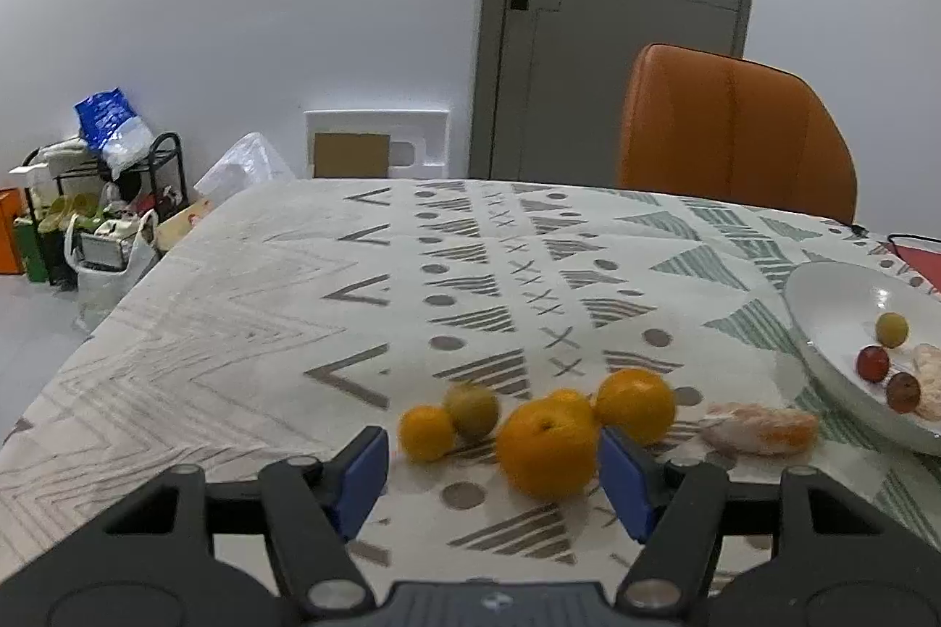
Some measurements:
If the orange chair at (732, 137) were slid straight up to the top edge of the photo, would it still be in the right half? yes
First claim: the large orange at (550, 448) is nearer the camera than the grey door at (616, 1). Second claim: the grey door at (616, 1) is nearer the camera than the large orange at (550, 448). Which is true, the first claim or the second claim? the first claim
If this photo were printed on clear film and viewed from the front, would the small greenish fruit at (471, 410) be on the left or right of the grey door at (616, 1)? left
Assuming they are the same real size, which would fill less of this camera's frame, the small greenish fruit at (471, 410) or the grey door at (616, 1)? the grey door
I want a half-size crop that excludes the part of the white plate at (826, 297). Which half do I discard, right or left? right
